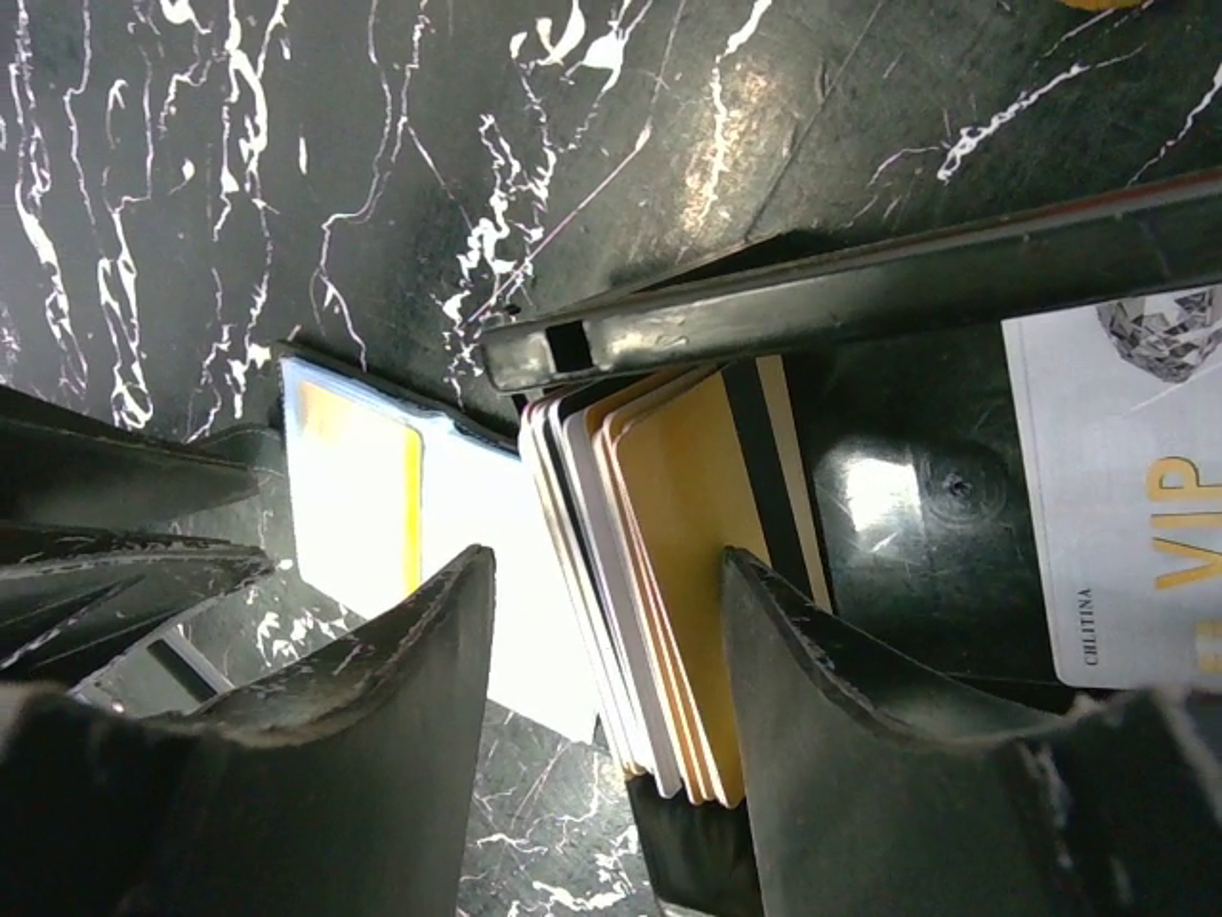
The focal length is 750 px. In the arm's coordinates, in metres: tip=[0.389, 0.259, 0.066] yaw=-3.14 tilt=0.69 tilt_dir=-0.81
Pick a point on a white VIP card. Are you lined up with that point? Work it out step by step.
White VIP card: pixel (1117, 381)
Where the gripper would land, going straight down: (609, 564)
Error right in the image ≈ 0.082 m
Error up in the image ≈ 0.036 m
Image right, in the arm's axes = (cos(yaw), sin(yaw)) = (cos(-3.14), sin(-3.14)) = (-1.000, -0.002)
Image up, in the arm's axes = (-sin(yaw), cos(yaw)) = (0.002, -1.000)
Move = error right × image right + error up × image up = 0.082 × (-1.000, -0.002) + 0.036 × (0.002, -1.000) = (-0.082, -0.036) m
Goal = tip + move = (0.389, 0.259) + (-0.082, -0.036) = (0.307, 0.223) m
Length of the move = √((-0.082)² + (-0.036)²) = 0.090 m
Lined up (within 0.02 m)? 0.090 ≥ 0.02, so no
